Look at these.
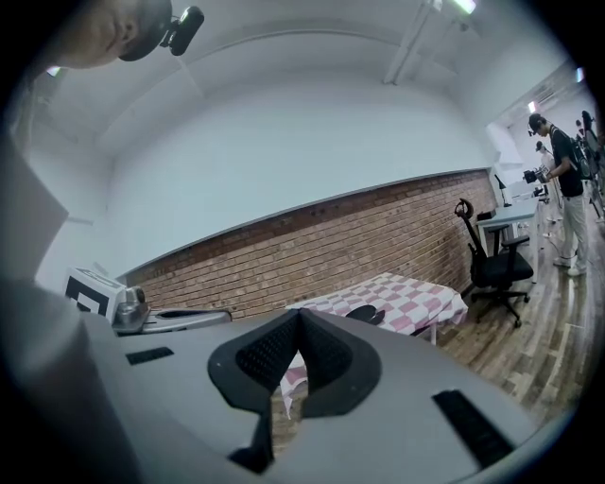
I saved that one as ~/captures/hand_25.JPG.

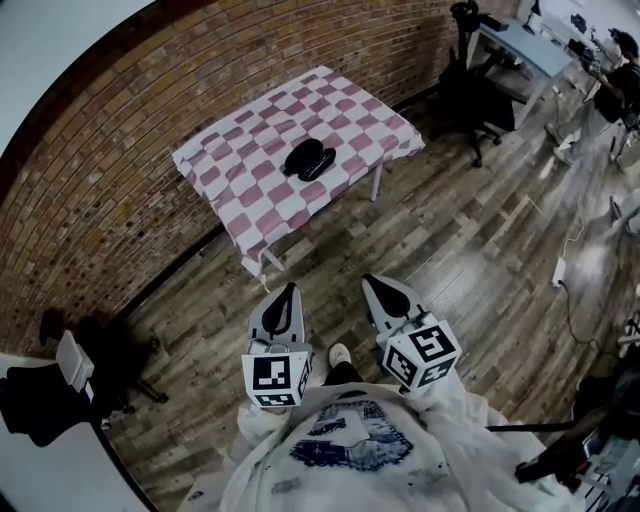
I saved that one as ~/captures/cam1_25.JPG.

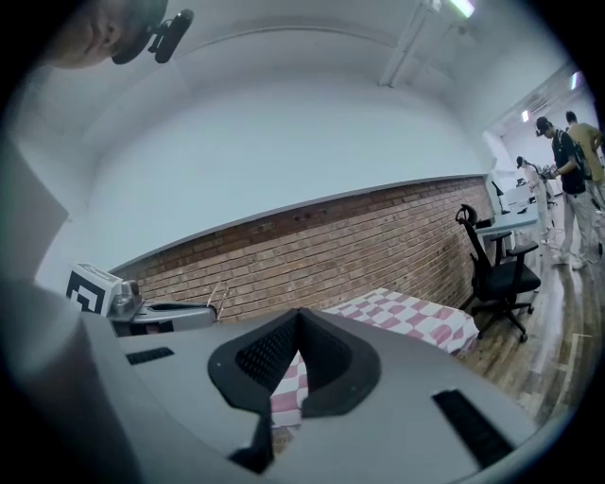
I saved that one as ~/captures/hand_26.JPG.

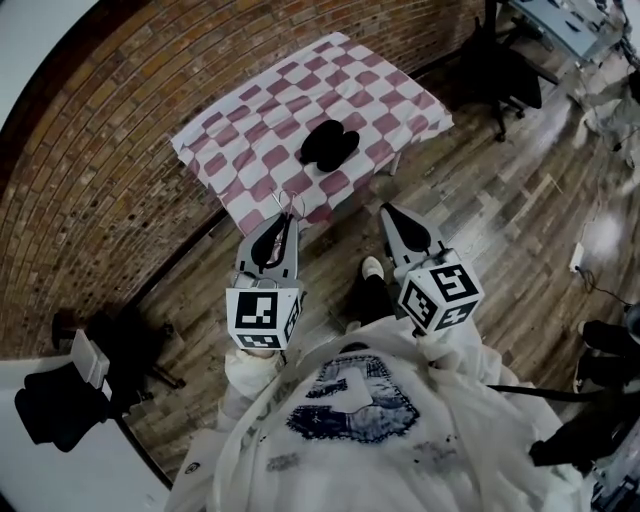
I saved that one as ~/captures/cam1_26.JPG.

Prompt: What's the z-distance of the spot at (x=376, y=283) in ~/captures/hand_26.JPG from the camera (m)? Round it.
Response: 0.90

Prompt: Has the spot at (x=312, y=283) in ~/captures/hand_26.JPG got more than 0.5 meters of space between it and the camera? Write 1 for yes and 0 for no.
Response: 1

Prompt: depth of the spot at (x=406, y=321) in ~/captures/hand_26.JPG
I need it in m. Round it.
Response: 0.45

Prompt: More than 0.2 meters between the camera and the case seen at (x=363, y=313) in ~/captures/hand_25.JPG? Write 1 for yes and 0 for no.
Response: 1

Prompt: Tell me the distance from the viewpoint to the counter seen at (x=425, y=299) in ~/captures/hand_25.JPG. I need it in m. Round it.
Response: 0.50

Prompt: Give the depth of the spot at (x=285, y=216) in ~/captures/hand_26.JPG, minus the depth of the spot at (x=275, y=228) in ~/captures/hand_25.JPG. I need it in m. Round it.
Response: -0.14

